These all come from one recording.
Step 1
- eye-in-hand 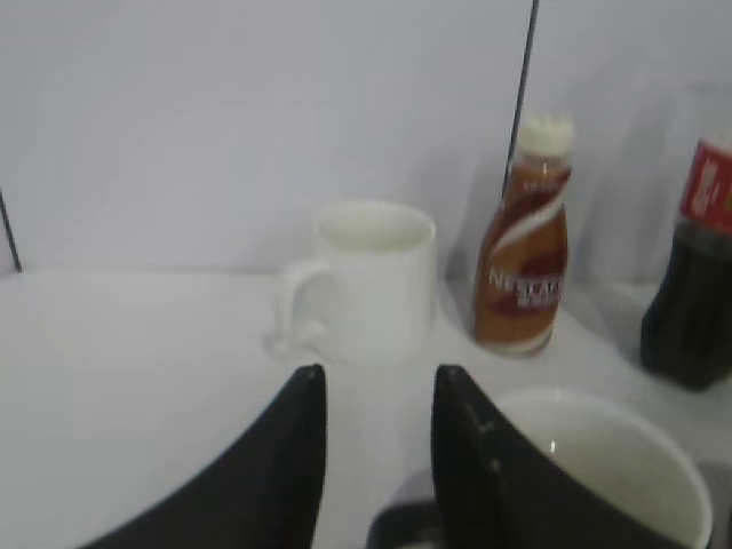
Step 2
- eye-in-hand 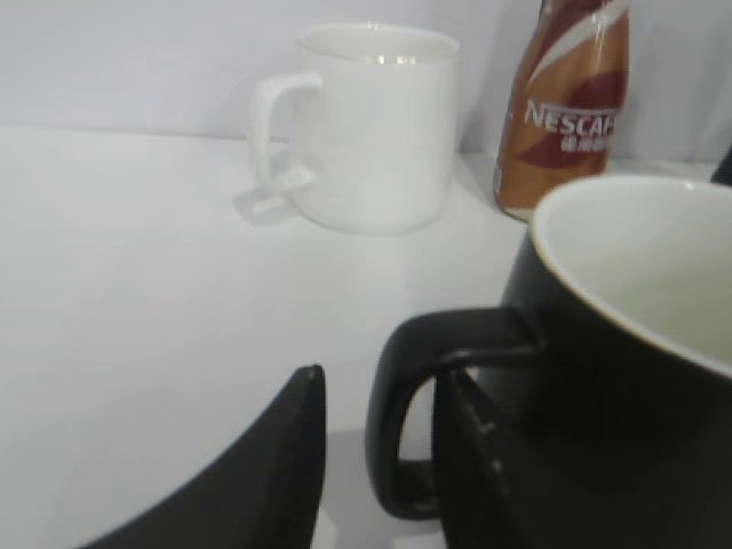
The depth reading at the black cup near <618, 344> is 9.8 cm.
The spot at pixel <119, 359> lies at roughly 20.0 cm from the camera.
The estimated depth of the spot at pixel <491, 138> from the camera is 39.6 cm.
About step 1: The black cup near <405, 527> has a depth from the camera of 19.1 cm.
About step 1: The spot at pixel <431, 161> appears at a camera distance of 43.7 cm.
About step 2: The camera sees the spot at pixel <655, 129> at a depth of 39.8 cm.
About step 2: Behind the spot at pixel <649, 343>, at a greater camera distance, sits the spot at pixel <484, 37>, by 27.0 cm.
